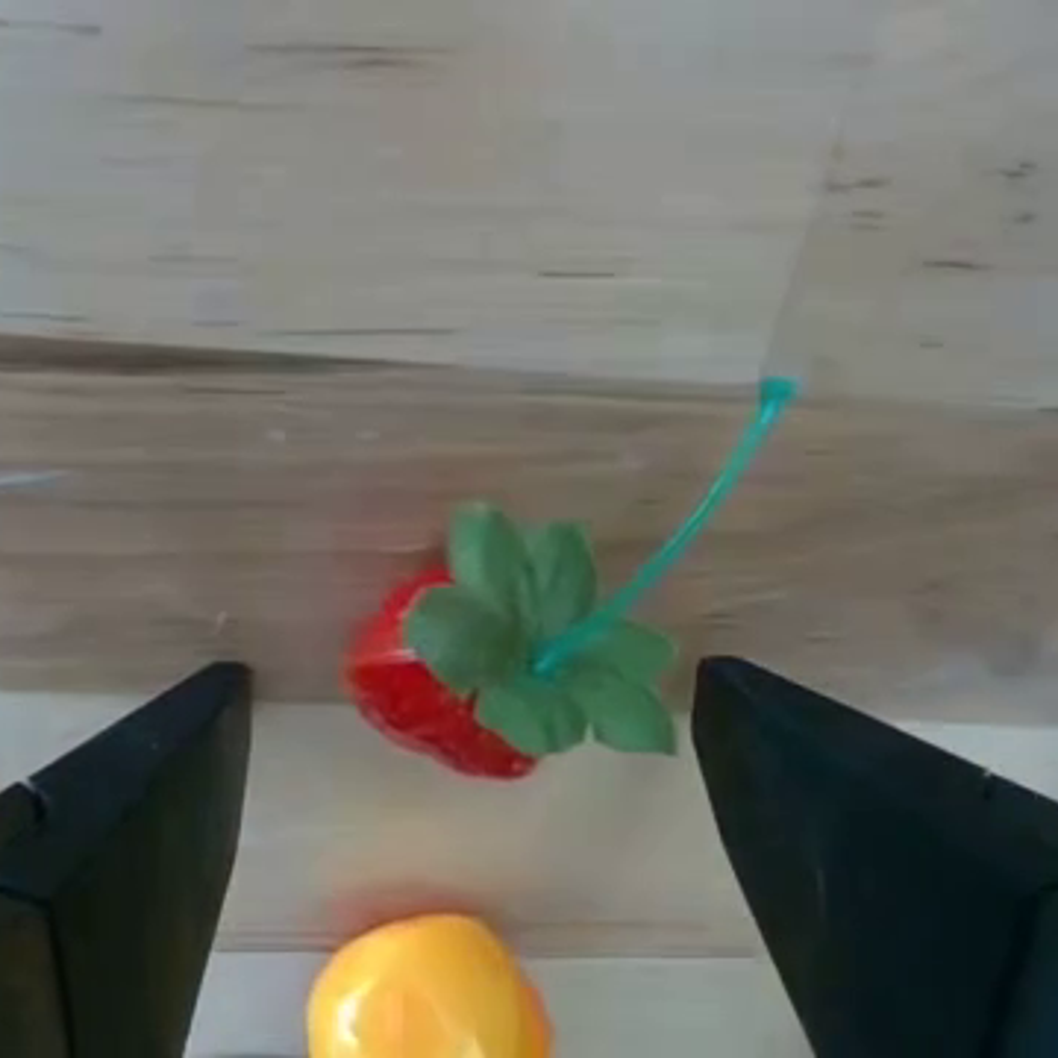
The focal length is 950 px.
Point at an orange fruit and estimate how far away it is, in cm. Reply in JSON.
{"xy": [421, 988], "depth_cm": 12.2}
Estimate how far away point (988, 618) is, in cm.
11.5
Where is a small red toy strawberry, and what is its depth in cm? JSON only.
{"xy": [480, 700], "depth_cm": 9.4}
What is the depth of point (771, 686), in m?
0.096
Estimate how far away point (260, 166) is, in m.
0.080
